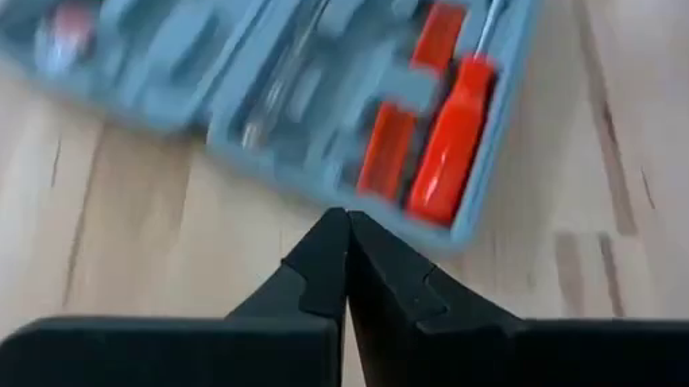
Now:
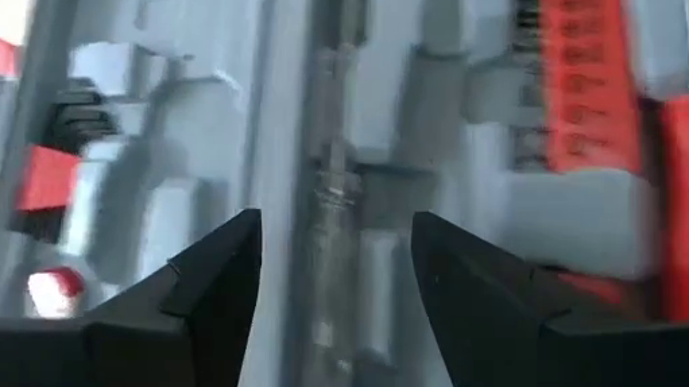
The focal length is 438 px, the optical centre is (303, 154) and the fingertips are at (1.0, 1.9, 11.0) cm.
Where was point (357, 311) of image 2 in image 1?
[291, 97]
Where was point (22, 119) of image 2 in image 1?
out of view
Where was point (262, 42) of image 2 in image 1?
out of view
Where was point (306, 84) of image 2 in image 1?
out of view
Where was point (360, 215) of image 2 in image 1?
[307, 65]
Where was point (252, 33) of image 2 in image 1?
out of view
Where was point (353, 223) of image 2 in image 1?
[301, 68]
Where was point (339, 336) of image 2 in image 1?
[277, 102]
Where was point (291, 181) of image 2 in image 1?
[279, 34]
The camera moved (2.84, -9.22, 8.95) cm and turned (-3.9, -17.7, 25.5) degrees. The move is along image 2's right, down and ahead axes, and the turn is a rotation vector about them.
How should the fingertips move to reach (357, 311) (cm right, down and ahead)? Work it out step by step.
Match in image 1: (291, 97)
Lens distortion: small
Without the rotation = (291, 97) rotated by (3.9, 17.7, -25.5) degrees = (394, 46)
Shift in y = 46 − 311 = -265 px
Pixels from centre = 46 − 154 = -108 px
Depth = (focal length × move down − pixels from centre × move ahead) / shift = (438 × (-9.22) − (-108) × 8.95) / (-265) = (-4038.36 − (-966.6)) / (-265) = -3071.76 / (-265) = 11.6 cm
Right of the camera = (x − centre x) × depth / focal length = (357 − 303) × 11.6 / 438 = 1.4 cm
Down from the camera = (y − centre y) × depth / focal length = (311 − 154) × 11.6 / 438 = 4.2 cm
From the fingertips = (right, down, depth) − fingertips = (1.4, 4.2, 11.6) − (1.0, 1.9, 11.0) = (0.4, 2.3, 0.6) cm
If I closed now, would that point be between the fingertips? no
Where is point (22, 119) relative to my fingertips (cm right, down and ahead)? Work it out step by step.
Match in image 1: out of view, so can't triangulate
Depth by eye ≈ 18.6 cm
Right of the camera ≈ -12.1 cm
Down from the camera ≈ -1.5 cm
From the fingertips = (right, down, depth) − fingertips = (-12.1, -1.5, 18.6) − (1.0, 1.9, 11.0) = (-13.1, -3.4, 7.6) cm
If I closed now, would that point be between the fingertips? no
